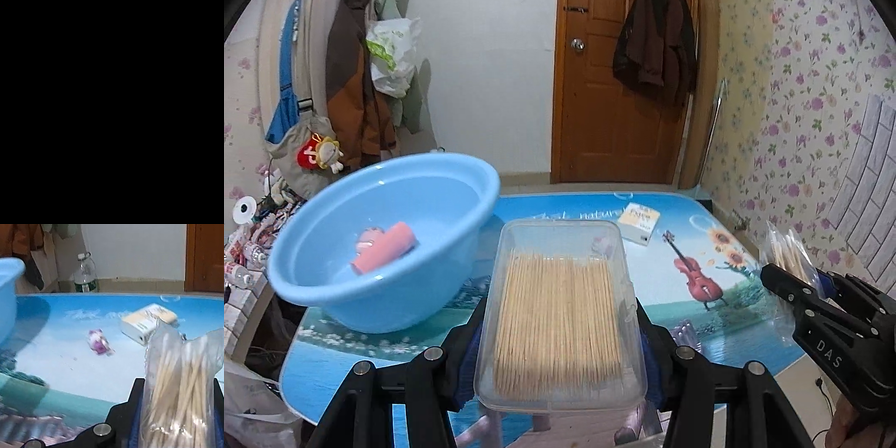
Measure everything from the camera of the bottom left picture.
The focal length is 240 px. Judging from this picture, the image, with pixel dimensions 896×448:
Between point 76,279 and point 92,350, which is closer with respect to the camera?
point 92,350

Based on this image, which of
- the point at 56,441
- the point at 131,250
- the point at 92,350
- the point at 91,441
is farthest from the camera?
the point at 131,250

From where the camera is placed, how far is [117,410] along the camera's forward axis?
95 millimetres

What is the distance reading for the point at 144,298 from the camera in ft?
1.313

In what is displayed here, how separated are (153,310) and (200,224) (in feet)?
4.147

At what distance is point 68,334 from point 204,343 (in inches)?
9.85

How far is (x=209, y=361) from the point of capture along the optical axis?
0.338 ft

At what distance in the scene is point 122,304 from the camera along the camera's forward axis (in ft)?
1.281

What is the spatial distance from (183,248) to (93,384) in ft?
4.649

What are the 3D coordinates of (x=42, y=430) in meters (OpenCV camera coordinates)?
(-0.070, 0.088, 0.203)

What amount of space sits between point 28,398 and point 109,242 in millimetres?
1490

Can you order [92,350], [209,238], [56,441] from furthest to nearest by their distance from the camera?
[209,238] → [92,350] → [56,441]

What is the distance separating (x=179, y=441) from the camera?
0.298 feet

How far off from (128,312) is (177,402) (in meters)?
0.275

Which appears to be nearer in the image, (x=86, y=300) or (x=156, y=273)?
(x=86, y=300)

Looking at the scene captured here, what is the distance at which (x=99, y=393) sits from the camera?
0.235 metres

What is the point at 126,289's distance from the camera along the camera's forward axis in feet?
5.575

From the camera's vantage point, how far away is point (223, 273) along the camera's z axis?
4.634ft

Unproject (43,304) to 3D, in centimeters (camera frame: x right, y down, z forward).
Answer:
(-13.3, -5.7, 43.1)

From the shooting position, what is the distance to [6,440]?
19.6cm

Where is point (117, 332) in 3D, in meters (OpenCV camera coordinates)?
(0.008, -0.004, 0.322)

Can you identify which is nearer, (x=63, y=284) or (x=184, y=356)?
(x=184, y=356)

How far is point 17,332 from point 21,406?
0.520ft
